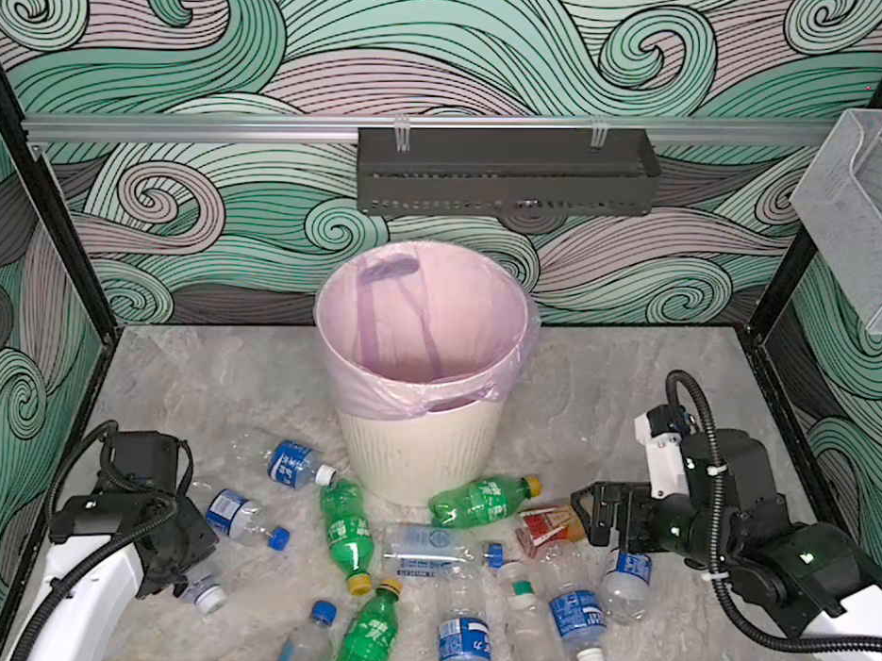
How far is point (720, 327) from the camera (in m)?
1.249
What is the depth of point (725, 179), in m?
1.053
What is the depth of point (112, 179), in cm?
105.3
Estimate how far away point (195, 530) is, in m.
0.751
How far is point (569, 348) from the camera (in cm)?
121.2
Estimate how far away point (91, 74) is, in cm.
92.9
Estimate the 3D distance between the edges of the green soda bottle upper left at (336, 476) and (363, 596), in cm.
17.3
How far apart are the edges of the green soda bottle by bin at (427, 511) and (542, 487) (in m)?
0.168
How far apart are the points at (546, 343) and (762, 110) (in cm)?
47.7
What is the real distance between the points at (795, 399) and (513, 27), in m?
0.780
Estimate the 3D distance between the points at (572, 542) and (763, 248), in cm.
62.5
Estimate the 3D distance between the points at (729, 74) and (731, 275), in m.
0.381
